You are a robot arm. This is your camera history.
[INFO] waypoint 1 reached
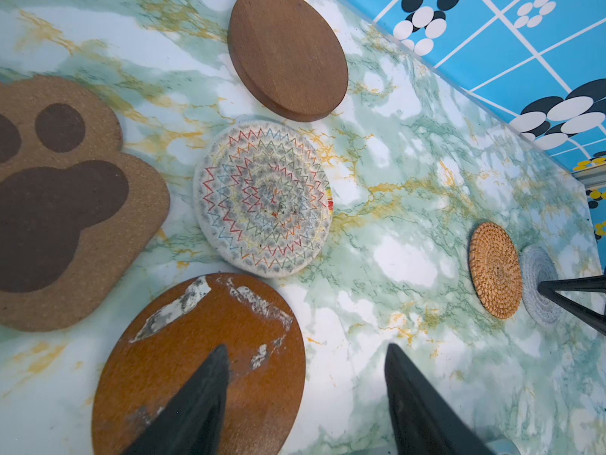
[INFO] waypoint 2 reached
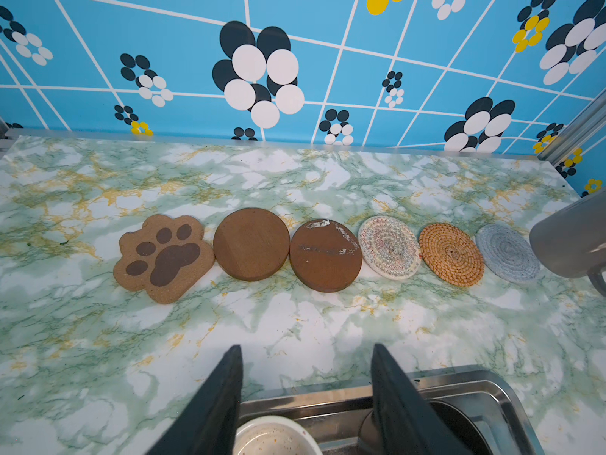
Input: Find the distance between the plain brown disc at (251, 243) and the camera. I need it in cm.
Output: The estimated depth of the plain brown disc at (251, 243) from the camera is 36.5 cm.
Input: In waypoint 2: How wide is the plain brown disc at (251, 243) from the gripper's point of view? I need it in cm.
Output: The width across the plain brown disc at (251, 243) works out to 10.9 cm.
